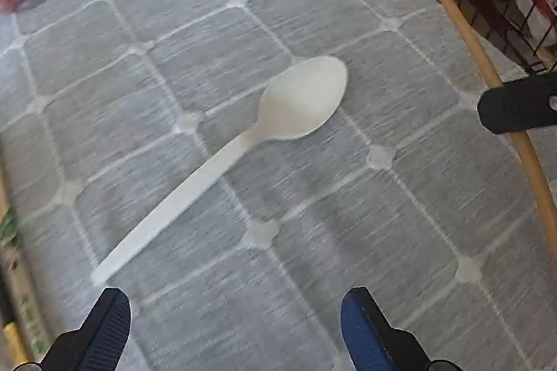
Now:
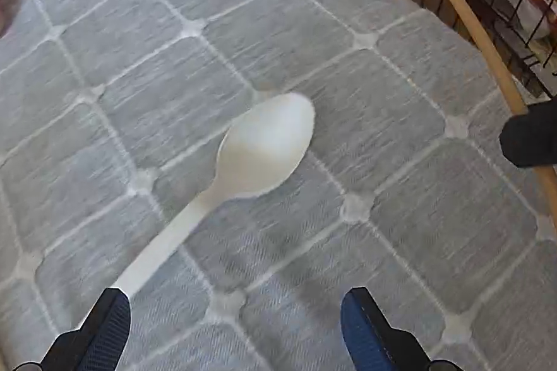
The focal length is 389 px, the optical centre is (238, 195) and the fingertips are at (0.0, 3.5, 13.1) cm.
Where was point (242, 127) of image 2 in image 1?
[281, 83]
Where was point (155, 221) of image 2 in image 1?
[198, 157]
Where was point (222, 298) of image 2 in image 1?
[258, 225]
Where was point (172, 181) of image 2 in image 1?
[217, 124]
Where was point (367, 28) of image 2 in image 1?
[392, 14]
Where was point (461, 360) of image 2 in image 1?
[472, 304]
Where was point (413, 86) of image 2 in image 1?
[431, 64]
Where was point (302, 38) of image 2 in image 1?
[335, 17]
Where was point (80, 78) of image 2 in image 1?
[131, 34]
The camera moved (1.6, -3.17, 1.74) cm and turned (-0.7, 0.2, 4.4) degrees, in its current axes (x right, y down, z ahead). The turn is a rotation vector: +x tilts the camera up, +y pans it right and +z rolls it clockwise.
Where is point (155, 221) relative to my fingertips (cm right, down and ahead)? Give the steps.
In image 1: (198, 157)
Lens distortion: small
Without the rotation = (198, 157) rotated by (0.7, -0.2, -4.4) degrees = (194, 155)
Disparity in y = 155 - 221 = -66 px
Pixels from centre = 155 - 195 = -40 px
Depth = (focal length × move down - pixels from centre × move ahead) / disparity = (389 × (-3.17) - (-40) × 1.74) / (-66) = (-1233.13 - (-69.6)) / (-66) = -1163.53 / (-66) = 17.6 cm
Right of the camera = (x - centre x) × depth / focal length = (155 - 238) × 17.6 / 389 = -3.8 cm
Down from the camera = (y - centre y) × depth / focal length = (221 - 195) × 17.6 / 389 = 1.2 cm
Offset = (right, down, depth) - fingertips = (-3.8, 1.2, 17.6) - (0.0, 3.5, 13.1) = (-3.8, -2.3, 4.5) cm
Between the fingers? no
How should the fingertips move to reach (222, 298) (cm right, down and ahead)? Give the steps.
In image 1: (258, 225)
Lens distortion: small
Without the rotation = (258, 225) rotated by (0.7, -0.2, -4.4) degrees = (259, 219)
Disparity in y = 219 - 298 = -79 px
Pixels from centre = 219 - 195 = 24 px
Depth = (focal length × move down - pixels from centre × move ahead) / disparity = (389 × (-3.17) - 24 × 1.74) / (-79) = (-1233.13 - 41.76) / (-79) = -1274.89 / (-79) = 16.1 cm
Right of the camera = (x - centre x) × depth / focal length = (222 - 238) × 16.1 / 389 = -0.7 cm
Down from the camera = (y - centre y) × depth / focal length = (298 - 195) × 16.1 / 389 = 4.3 cm
Offset = (right, down, depth) - fingertips = (-0.7, 4.3, 16.1) - (0.0, 3.5, 13.1) = (-0.7, 0.8, 3.0) cm
Between the fingers? no
